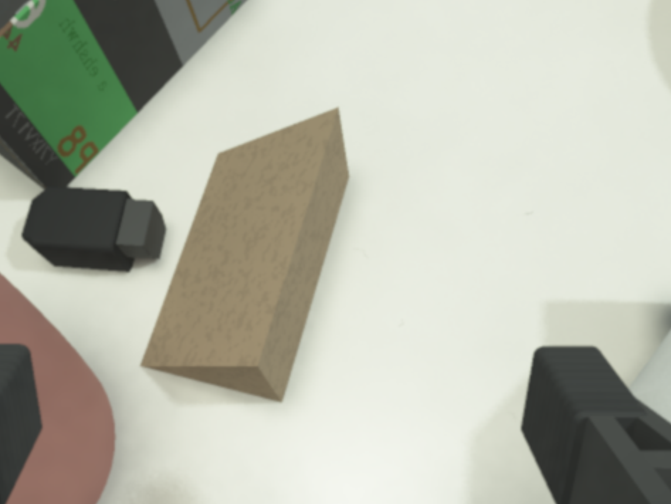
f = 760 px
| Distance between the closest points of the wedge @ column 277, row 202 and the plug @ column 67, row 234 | 0.6 centimeters |
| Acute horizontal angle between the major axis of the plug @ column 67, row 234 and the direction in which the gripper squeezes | 8° |
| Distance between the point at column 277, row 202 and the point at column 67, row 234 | 6.6 centimeters |
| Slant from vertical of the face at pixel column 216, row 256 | 50° |
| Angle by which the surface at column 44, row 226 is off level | 1° |
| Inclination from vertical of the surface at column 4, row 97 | 0° |
